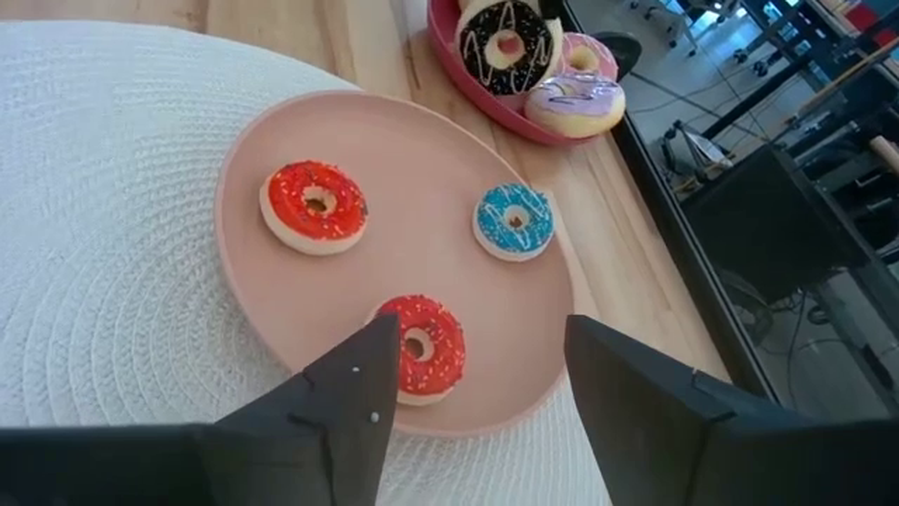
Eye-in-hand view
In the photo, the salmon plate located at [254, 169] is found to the left of the gripper.
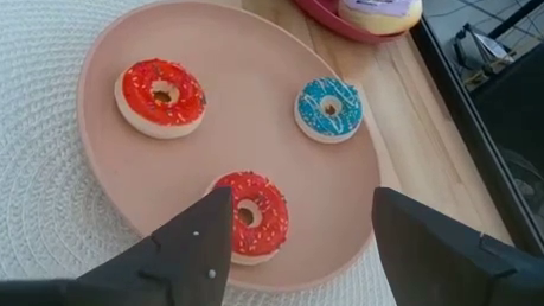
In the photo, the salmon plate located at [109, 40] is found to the left of the gripper.
